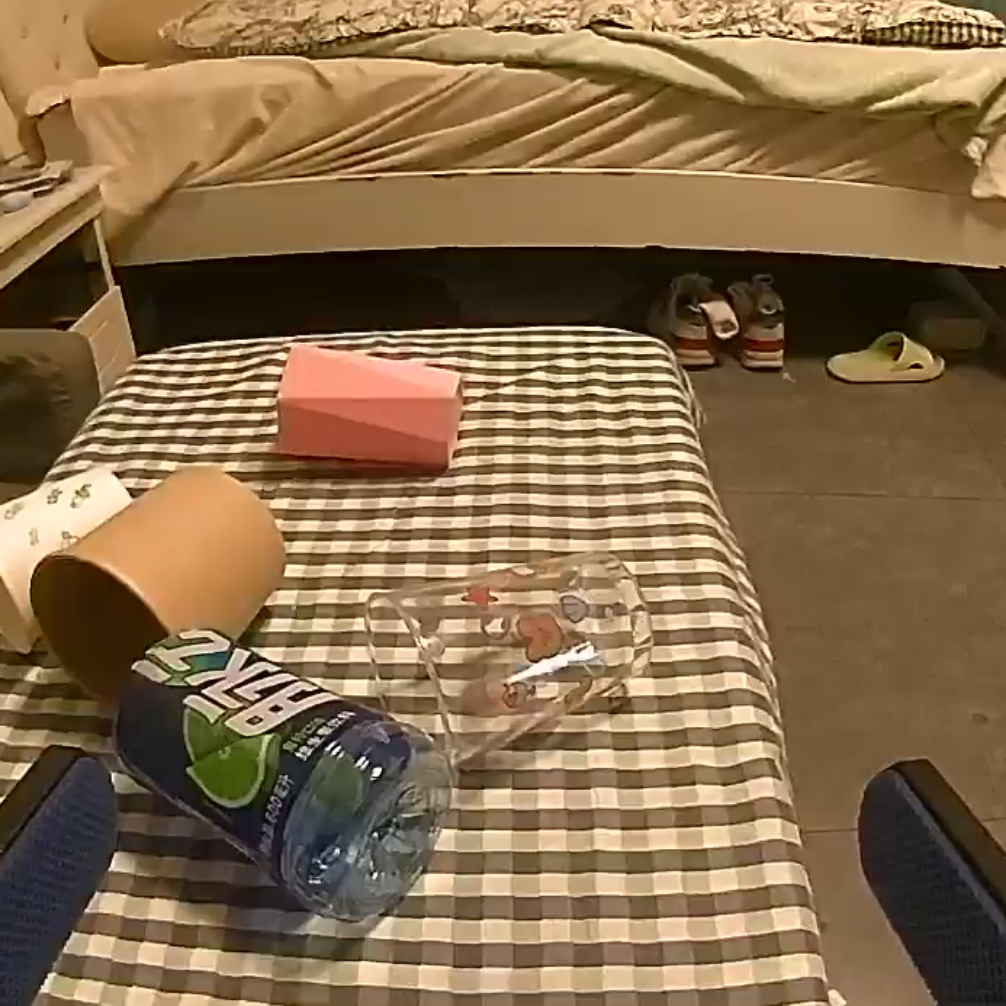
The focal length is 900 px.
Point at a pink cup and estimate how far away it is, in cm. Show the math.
Pixel: (370, 404)
Opposite edges: (277, 398), (461, 417)
Apparent span = √((461 - 277)² + (417 - 398)²) = 185 px
True span ≈ 10.1 cm
Depth = focal length × true span / apparent span = 900 × 10.1 / 185 = 49.1 cm
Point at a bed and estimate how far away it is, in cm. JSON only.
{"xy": [566, 121], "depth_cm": 138.6}
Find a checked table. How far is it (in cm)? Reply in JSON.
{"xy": [492, 977], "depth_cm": 26.5}
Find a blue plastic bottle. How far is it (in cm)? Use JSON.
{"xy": [283, 781], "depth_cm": 25.8}
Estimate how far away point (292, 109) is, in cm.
141.3
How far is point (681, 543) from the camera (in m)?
0.440
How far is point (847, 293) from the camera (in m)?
1.761
